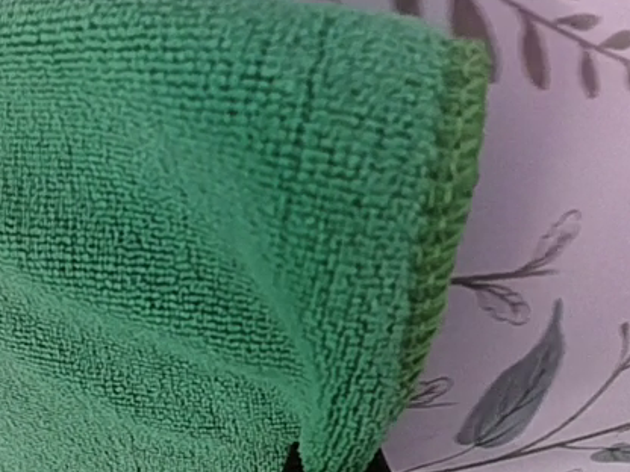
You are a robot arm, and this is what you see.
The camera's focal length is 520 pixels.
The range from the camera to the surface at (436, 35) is 6.0 cm.
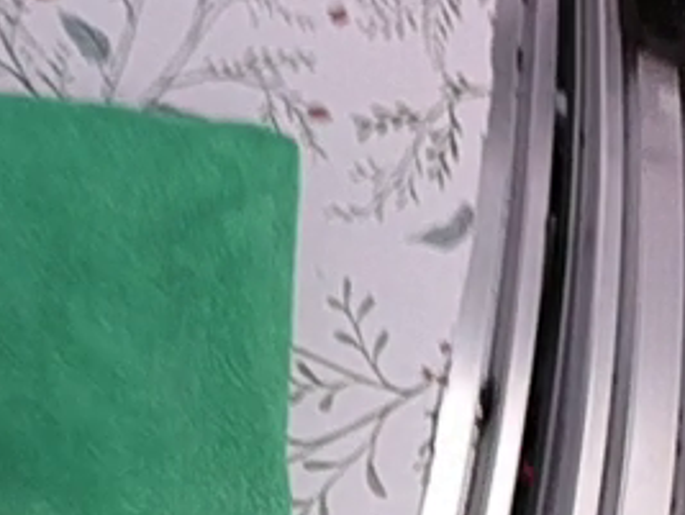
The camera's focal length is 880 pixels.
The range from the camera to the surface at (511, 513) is 26.3 cm.
